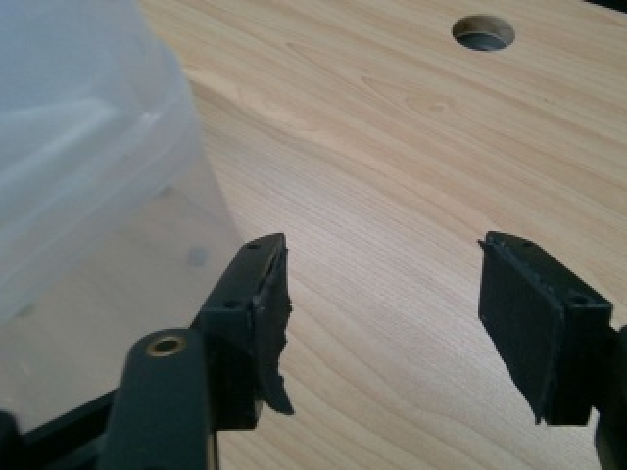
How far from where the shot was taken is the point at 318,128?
292 millimetres

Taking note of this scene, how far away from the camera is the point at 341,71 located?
32.1cm

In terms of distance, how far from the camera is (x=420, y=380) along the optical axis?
196 mm

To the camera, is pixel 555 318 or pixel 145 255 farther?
pixel 145 255

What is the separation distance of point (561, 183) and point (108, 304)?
0.882 ft

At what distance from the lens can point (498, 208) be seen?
241 millimetres

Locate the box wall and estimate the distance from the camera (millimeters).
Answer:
(53, 167), 129 millimeters

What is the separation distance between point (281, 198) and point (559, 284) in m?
0.203

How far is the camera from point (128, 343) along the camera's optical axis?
22.4 centimetres

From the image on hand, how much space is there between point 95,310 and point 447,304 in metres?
0.187

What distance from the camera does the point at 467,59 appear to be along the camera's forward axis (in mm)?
314

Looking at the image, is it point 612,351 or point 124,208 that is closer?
point 612,351

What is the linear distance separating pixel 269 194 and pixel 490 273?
0.615 feet

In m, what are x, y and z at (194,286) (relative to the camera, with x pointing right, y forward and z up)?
(-0.064, 0.237, -0.028)

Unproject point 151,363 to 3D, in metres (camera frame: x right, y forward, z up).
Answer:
(-0.024, 0.065, -0.019)

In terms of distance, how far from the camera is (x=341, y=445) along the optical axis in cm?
18.6

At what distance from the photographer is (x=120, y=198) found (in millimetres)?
147

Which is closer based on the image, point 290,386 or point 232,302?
point 232,302
